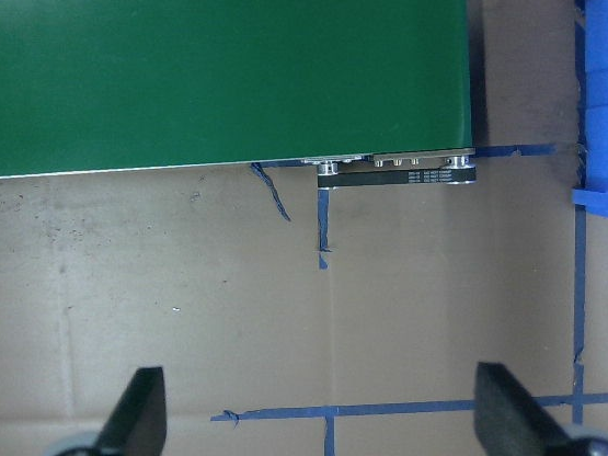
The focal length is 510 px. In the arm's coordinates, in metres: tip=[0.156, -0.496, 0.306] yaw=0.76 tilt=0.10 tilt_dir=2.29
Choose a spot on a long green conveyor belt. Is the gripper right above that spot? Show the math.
Long green conveyor belt: at (275, 60)
Spot straight below the gripper: (292, 250)
Error right in the picture ≈ -0.012 m
Error up in the picture ≈ 0.155 m
Picture right, in the arm's axes = (cos(yaw), sin(yaw)) = (cos(0.76), sin(0.76)) = (0.725, 0.689)
Picture up, in the arm's axes = (-sin(yaw), cos(yaw)) = (-0.689, 0.725)
Move = error right * picture right + error up * picture up = -0.012 * (0.725, 0.689) + 0.155 * (-0.689, 0.725) = (-0.115, 0.104) m
Target = tip + move = (0.156, -0.496) + (-0.115, 0.104) = (0.041, -0.392) m
Distance to move = sqrt((-0.115)^2 + 0.104^2) = 0.155 m
Lined up (within 0.02 m)? 0.155 >= 0.02, so no
